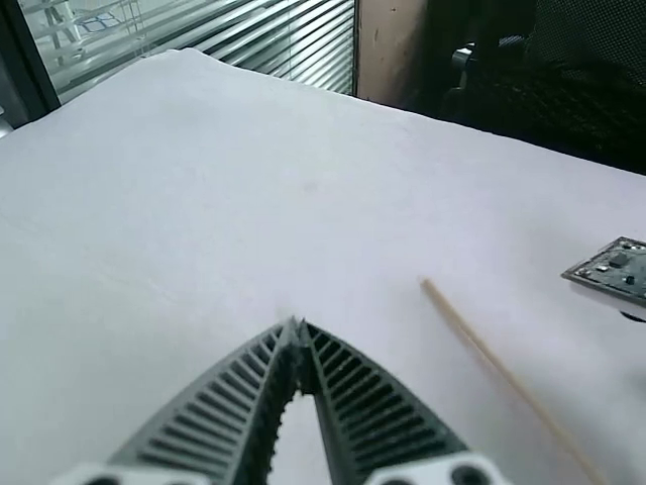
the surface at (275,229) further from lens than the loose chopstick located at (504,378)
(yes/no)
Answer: Yes.
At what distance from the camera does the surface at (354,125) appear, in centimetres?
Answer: 43.5
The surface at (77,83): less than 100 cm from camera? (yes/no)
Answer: Yes.
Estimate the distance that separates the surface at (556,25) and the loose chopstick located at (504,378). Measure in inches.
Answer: 23.2
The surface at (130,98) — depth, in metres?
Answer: 0.486
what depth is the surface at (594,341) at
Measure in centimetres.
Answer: 27.0
